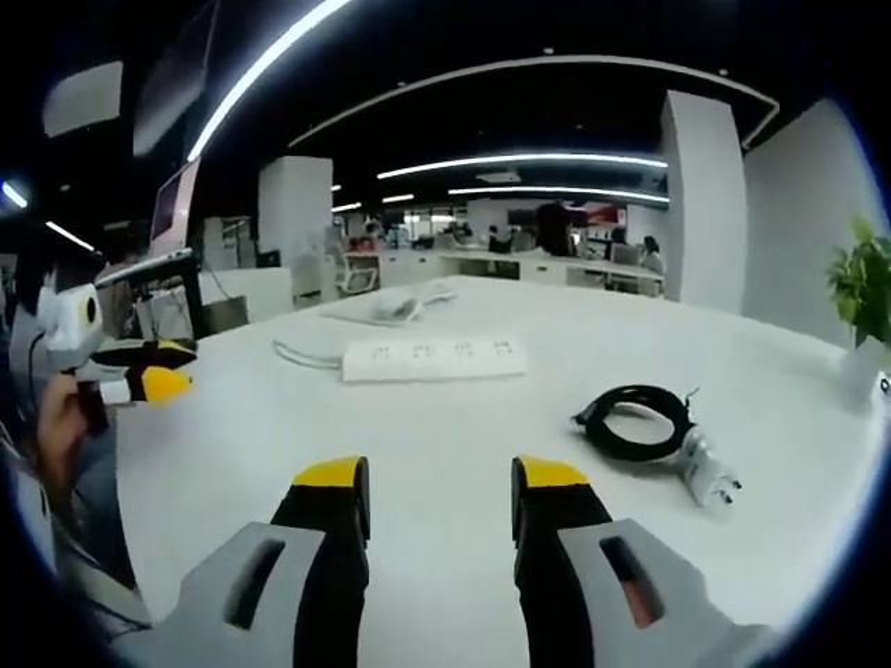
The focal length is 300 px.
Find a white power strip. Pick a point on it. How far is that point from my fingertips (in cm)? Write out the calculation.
Where the fingertips would meet: at (467, 453), depth ≈ 12.8 cm
White power strip: at (437, 358), depth ≈ 31.3 cm
Ahead = object depth − fingertip depth = 31.3 − 12.8 = 18.5 cm
Right of the fingertips ≈ -1.7 cm
Down from the fingertips ≈ -2.9 cm
Total distance = √(ahead² + right² + down²) = √(18.5² + (-1.7)² + (-2.9)²) = 18.8 cm
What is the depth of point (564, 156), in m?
3.66
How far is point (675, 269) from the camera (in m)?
1.96
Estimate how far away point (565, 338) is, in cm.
44.4
